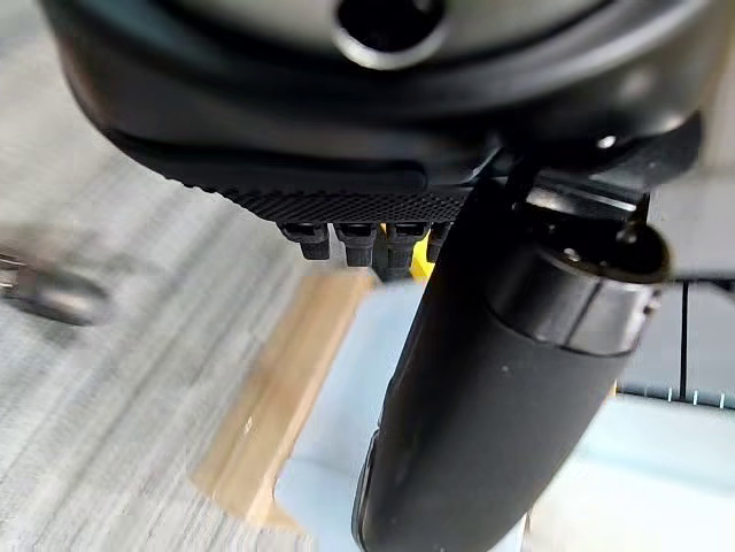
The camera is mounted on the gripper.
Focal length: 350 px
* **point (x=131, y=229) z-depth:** 0.561 metres.
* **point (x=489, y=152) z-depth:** 0.061 metres.
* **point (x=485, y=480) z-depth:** 0.082 metres.
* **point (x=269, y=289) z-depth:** 0.783 metres.
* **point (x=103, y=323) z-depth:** 0.539 metres.
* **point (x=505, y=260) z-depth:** 0.061 metres.
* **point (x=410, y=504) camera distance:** 0.088 metres.
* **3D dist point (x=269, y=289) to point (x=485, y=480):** 0.758 metres.
